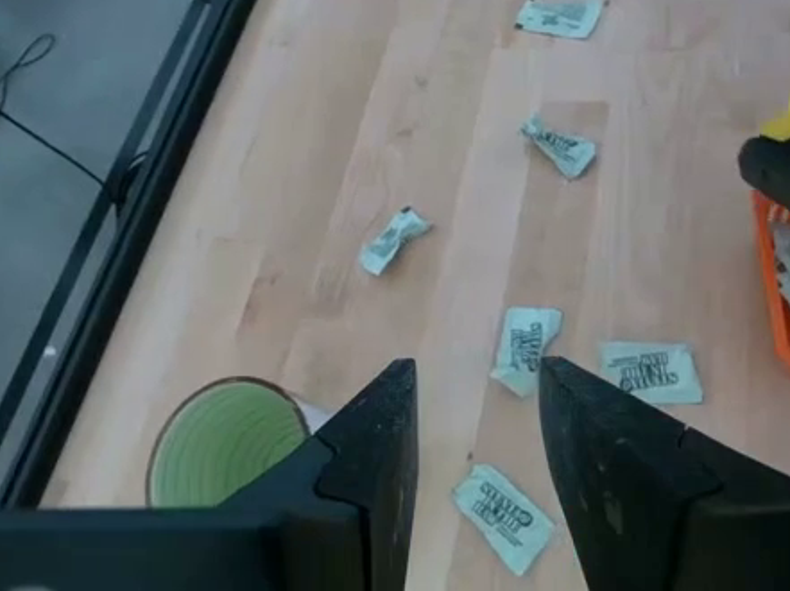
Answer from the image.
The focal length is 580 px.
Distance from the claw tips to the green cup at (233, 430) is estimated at 19.9 cm.
